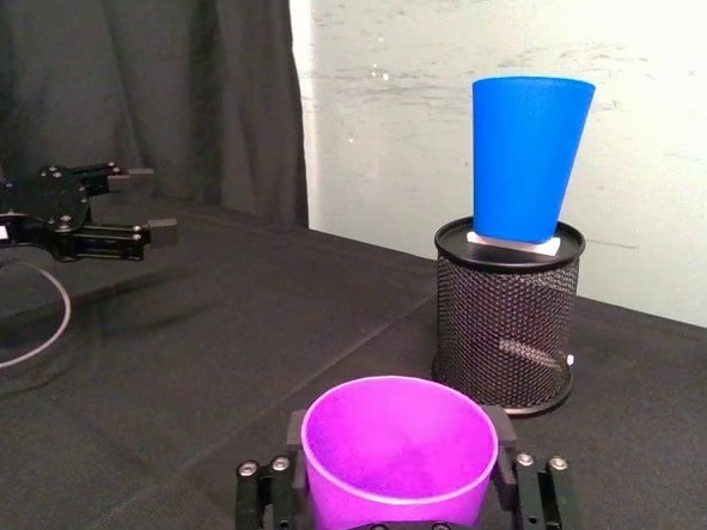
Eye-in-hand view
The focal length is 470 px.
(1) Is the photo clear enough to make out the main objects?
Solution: Yes, it's reasonably clear
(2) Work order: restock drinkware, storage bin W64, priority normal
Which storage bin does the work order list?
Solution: W64
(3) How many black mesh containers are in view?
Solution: Just one
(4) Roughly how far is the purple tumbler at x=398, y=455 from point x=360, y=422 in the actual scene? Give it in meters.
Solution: 0.02
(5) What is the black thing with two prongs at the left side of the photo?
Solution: A robot gripper
